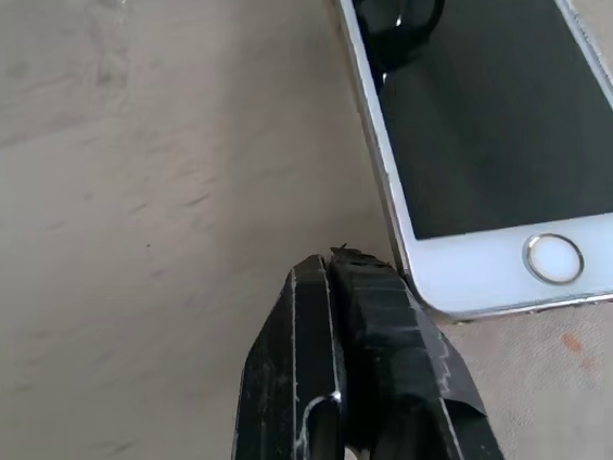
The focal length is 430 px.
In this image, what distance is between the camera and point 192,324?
0.329 feet

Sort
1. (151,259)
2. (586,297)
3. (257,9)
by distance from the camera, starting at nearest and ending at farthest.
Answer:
(586,297)
(151,259)
(257,9)

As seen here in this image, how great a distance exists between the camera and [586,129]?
0.100 m

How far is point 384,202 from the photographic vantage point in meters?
0.096

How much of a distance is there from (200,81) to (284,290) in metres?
0.077

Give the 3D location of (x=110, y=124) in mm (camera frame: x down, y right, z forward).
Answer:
(-31, -58, 123)

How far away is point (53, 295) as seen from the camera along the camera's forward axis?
4.14 inches

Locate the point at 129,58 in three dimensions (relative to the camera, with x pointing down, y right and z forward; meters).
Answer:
(-0.054, -0.055, 0.130)

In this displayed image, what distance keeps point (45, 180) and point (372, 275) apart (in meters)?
0.097

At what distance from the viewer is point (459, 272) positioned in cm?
8.6

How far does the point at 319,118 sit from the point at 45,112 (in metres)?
0.084

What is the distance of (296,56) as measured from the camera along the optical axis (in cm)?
12.4

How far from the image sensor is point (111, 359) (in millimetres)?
99

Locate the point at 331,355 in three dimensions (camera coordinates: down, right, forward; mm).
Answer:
(18, 4, 61)

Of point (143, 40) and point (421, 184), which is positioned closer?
point (421, 184)

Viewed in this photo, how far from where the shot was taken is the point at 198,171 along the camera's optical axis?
0.377 feet

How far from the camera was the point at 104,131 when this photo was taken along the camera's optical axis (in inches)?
4.81

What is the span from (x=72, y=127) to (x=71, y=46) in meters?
0.032

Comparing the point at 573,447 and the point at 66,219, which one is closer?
the point at 573,447

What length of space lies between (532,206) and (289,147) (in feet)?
0.195

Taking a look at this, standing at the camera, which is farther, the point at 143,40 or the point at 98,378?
the point at 143,40

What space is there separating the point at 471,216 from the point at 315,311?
0.145 feet

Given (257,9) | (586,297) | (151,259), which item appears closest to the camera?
(586,297)
